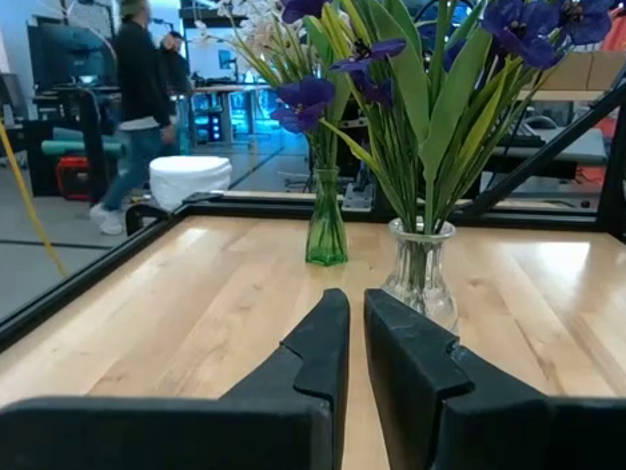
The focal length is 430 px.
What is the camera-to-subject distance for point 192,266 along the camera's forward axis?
59.0cm

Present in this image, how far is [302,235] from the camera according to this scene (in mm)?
705

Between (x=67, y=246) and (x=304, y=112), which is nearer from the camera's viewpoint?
(x=304, y=112)

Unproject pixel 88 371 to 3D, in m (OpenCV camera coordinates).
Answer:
(-0.196, 0.120, 0.376)

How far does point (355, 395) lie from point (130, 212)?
1.799 ft

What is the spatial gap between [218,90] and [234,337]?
17.137 feet

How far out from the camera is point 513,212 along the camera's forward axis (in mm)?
762

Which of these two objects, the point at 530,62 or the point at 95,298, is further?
the point at 95,298

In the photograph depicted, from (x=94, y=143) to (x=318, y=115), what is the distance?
3.964 metres

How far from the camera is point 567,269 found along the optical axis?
579 millimetres

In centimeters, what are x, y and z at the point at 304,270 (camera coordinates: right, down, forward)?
(-1.1, 4.7, 57.6)

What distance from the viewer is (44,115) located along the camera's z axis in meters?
4.189

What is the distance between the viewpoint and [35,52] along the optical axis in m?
4.045

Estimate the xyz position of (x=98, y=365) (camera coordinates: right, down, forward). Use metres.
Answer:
(-0.193, 0.117, 0.386)

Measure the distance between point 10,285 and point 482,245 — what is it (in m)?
2.710

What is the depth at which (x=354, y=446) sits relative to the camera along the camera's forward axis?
0.982 feet

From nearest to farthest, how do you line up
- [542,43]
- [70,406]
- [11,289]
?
[70,406] → [542,43] → [11,289]

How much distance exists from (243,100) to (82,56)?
5.793 feet

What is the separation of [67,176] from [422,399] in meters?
4.674

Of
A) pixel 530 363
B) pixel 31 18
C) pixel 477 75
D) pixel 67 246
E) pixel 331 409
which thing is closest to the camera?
pixel 331 409

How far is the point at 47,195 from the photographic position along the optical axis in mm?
4294

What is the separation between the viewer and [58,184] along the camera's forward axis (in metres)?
4.203
